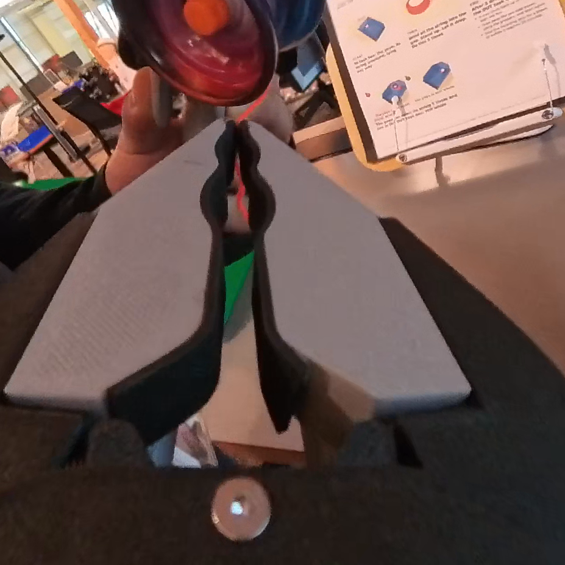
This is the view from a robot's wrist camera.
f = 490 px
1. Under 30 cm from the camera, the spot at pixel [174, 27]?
yep
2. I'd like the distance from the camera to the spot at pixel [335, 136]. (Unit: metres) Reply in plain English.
In camera coordinates, the spot at pixel [335, 136] has a depth of 1.021 m.
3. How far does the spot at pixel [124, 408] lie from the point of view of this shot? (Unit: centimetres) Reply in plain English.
The distance from the camera to the spot at pixel [124, 408] is 6.8 cm.
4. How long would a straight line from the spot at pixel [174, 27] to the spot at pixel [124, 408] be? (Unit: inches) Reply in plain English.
A string stretched from the spot at pixel [174, 27] to the spot at pixel [124, 408] would measure 4.5 in.
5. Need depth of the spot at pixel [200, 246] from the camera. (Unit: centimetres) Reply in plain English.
From where the picture was taken, the spot at pixel [200, 246] is about 8.8 cm away.
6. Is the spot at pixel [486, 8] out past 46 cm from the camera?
yep
